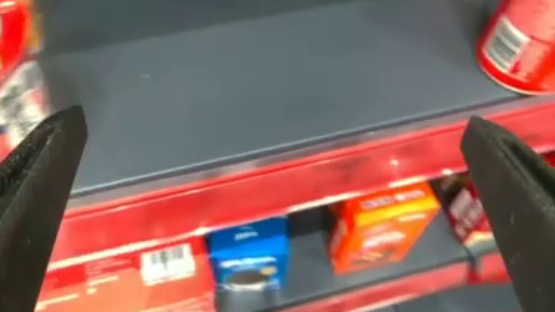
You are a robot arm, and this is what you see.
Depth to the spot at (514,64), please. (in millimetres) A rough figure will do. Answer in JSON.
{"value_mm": 341}
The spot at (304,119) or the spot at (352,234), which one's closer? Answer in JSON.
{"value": "spot at (304,119)"}
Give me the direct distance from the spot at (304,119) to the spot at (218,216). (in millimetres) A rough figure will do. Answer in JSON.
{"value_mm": 87}
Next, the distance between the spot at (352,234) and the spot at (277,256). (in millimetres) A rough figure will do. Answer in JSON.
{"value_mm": 96}
